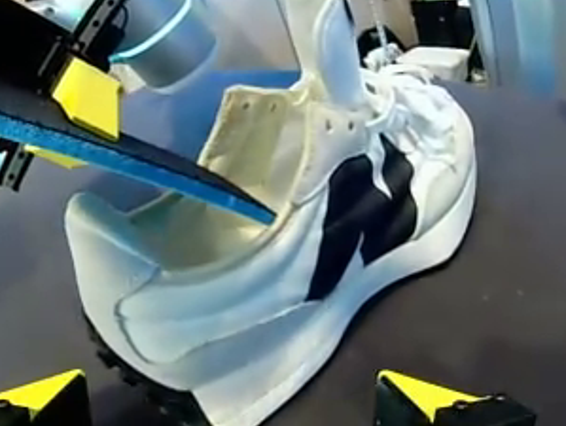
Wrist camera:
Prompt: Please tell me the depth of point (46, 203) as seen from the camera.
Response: Somewhere near 511 mm.

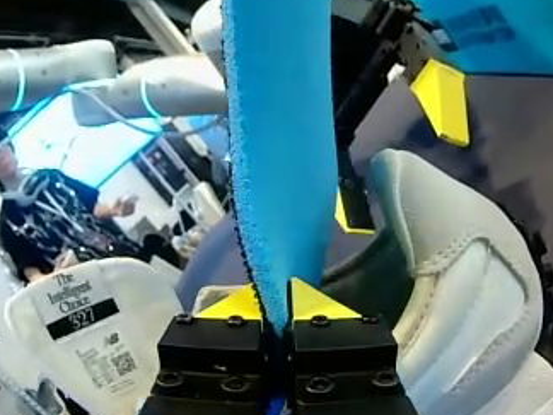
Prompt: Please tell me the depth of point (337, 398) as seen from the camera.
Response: Somewhere near 68 mm.

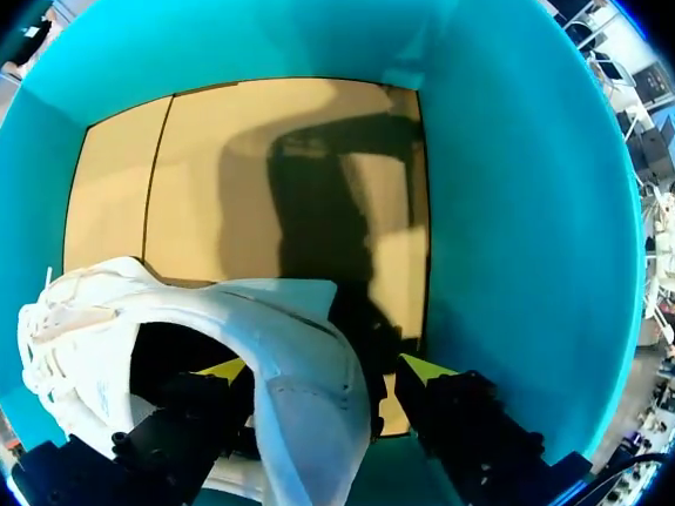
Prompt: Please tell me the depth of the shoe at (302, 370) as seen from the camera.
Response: Somewhere near 62 mm.

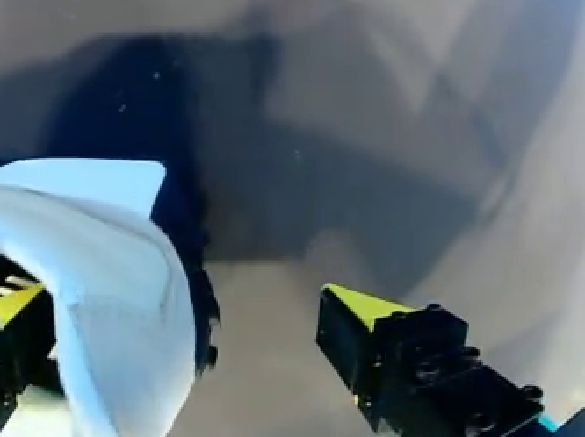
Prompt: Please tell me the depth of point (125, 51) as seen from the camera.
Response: Somewhere near 139 mm.

